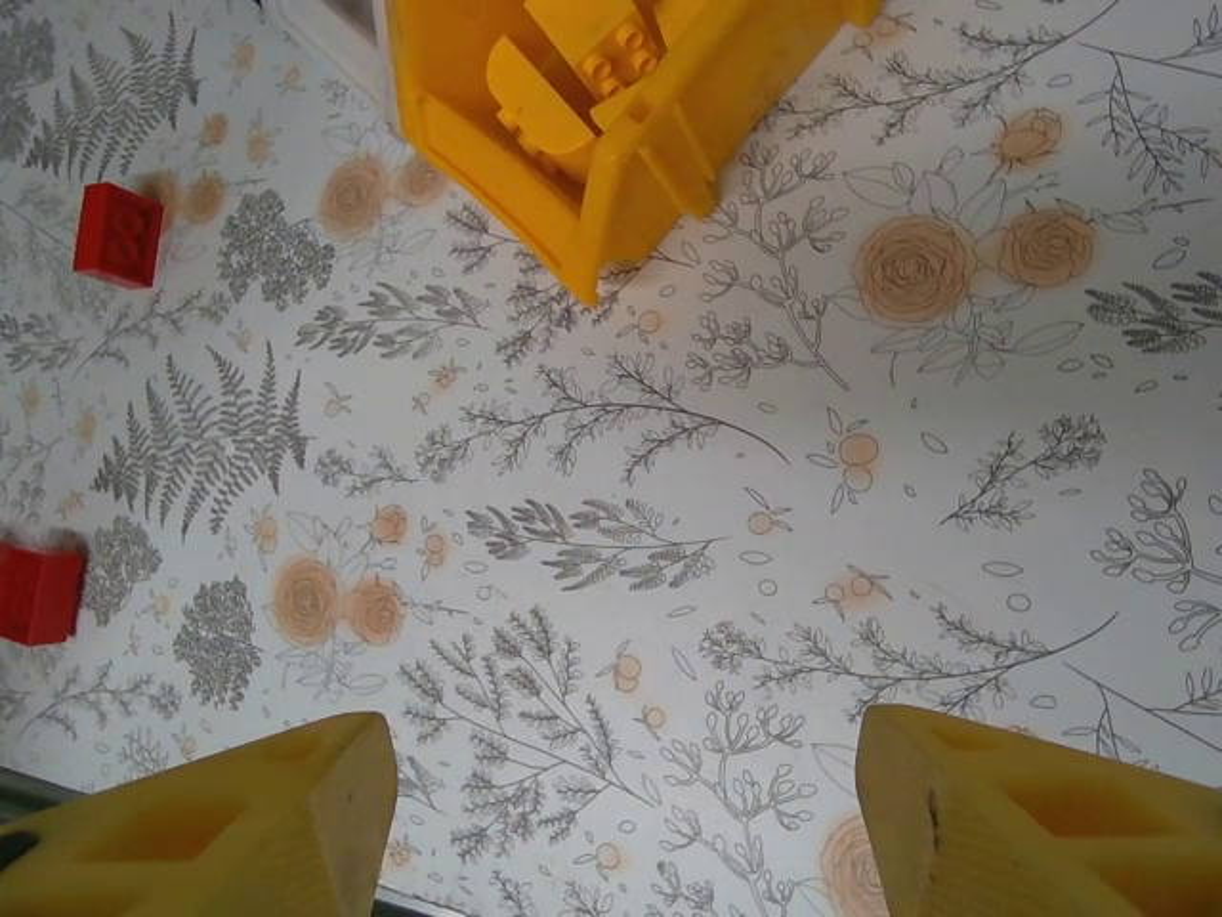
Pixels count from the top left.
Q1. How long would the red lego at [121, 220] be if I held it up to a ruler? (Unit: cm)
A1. 5.0 centimetres.

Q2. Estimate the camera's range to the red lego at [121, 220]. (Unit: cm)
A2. 39.5 centimetres.

